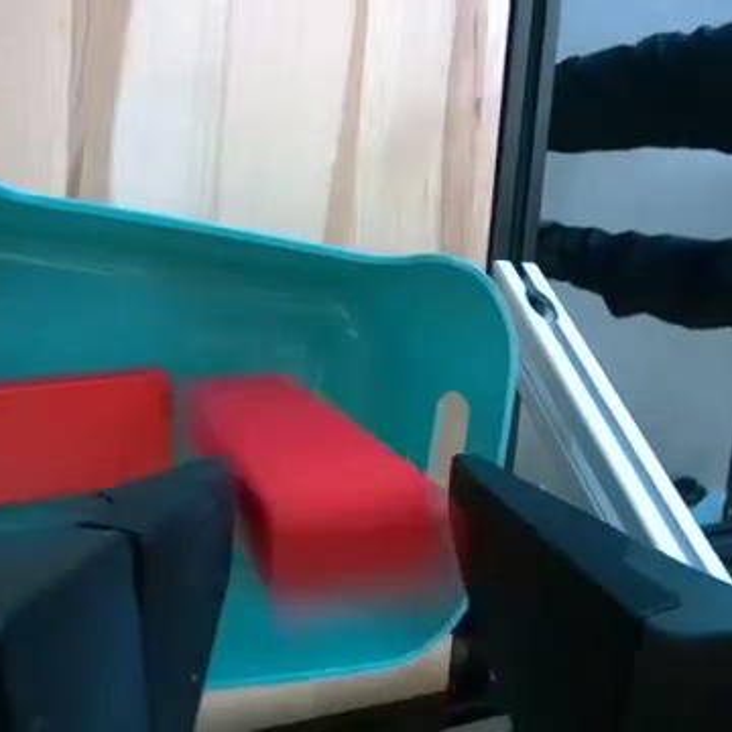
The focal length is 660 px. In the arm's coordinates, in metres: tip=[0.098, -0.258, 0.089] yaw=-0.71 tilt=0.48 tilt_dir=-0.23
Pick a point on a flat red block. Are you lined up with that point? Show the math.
Flat red block: pixel (43, 440)
Spot straight below the gripper: (344, 487)
Offset right in the image: about -0.042 m
Offset up in the image: about -0.005 m (measured parallel to the ground, though from here the point appears above the landing spot)
Image right, in the arm's axes = (cos(yaw), sin(yaw)) = (cos(-0.71), sin(-0.71)) = (0.758, -0.652)
Image up, in the arm's axes = (-sin(yaw), cos(yaw)) = (0.652, 0.758)
Move = offset right * image right + offset up * image up = -0.042 * (0.758, -0.652) + (-0.005) * (0.652, 0.758) = (-0.035, 0.024) m
Goal = tip + move = (0.098, -0.258) + (-0.035, 0.024) = (0.063, -0.234) m
Length of the move = sqrt((-0.035)^2 + 0.024^2) = 0.042 m
Lined up (within 0.02 m)? 0.042 >= 0.02, so no
